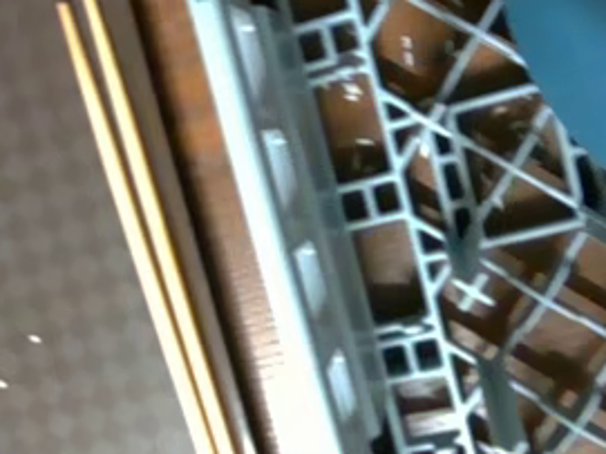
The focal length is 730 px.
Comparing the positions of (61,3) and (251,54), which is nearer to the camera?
(251,54)

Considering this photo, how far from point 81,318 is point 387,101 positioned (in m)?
0.174

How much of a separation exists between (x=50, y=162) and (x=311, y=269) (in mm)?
157

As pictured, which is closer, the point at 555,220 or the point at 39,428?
the point at 555,220

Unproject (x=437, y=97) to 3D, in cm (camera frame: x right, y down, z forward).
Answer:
(5.3, -5.2, 28.9)

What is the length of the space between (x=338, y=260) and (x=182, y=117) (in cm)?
10.1

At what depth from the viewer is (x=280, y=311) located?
0.222 m

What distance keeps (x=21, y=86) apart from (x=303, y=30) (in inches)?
5.30

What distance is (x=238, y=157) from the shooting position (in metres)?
0.216

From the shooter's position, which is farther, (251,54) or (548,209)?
(548,209)

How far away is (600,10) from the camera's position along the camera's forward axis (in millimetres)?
195

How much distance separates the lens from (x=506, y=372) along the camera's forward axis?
28.9 centimetres

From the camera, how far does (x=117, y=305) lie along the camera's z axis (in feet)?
1.106

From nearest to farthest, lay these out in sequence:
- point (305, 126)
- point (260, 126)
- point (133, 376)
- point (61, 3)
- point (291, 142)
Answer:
point (260, 126), point (291, 142), point (305, 126), point (61, 3), point (133, 376)

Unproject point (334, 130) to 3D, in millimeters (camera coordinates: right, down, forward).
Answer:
(13, -41, 307)

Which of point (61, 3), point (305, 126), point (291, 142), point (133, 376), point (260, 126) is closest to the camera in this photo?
point (260, 126)

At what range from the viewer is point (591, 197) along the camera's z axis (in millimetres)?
285

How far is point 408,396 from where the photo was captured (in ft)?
1.039

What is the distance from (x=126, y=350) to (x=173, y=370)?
0.080 feet

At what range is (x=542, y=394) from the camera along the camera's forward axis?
0.307m

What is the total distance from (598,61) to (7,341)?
287 mm

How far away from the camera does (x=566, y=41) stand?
0.206 m

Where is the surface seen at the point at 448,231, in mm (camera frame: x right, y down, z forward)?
(58, 2, 292)
